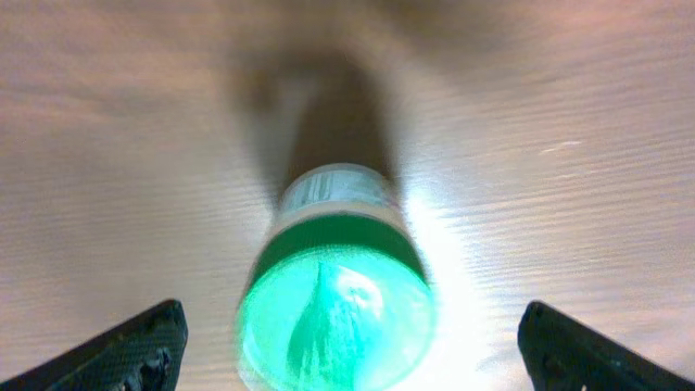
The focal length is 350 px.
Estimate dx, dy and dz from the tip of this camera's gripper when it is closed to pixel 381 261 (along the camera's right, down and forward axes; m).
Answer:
(0.011, -0.014, 0.015)

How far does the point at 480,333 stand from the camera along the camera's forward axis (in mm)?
226

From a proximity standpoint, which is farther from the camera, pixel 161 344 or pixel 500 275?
pixel 500 275

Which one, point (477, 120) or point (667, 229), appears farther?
point (667, 229)

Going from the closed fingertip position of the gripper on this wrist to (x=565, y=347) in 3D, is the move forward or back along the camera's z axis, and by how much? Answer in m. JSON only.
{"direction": "back", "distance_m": 0.019}

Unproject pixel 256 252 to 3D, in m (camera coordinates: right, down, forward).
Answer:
(-0.053, 0.032, 0.203)

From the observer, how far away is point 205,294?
211 millimetres

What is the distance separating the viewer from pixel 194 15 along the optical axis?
0.529 ft

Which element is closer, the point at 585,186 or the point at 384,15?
the point at 384,15

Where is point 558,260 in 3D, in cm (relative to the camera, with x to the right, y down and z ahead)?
(12.4, 3.8, 20.8)

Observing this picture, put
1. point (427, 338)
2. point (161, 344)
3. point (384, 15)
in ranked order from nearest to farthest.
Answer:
point (161, 344)
point (427, 338)
point (384, 15)

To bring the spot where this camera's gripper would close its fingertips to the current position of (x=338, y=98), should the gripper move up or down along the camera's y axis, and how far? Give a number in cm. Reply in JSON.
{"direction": "up", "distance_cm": 8.2}

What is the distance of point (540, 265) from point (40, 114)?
0.28 metres

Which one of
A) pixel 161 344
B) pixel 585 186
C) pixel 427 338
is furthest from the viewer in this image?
pixel 585 186

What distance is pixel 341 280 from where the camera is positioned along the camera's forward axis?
111mm

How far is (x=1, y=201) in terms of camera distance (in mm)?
189

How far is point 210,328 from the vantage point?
220mm

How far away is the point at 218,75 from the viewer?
170 mm

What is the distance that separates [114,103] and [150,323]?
0.14 meters

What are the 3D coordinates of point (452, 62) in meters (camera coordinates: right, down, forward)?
(0.050, -0.065, 0.170)

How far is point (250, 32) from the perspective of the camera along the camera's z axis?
164 mm

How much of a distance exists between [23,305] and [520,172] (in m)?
0.30

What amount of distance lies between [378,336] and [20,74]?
205 millimetres

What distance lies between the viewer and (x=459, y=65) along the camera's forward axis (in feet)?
0.56

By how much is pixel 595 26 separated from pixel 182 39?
0.20 m

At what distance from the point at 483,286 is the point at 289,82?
162mm

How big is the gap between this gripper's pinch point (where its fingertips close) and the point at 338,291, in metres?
0.02
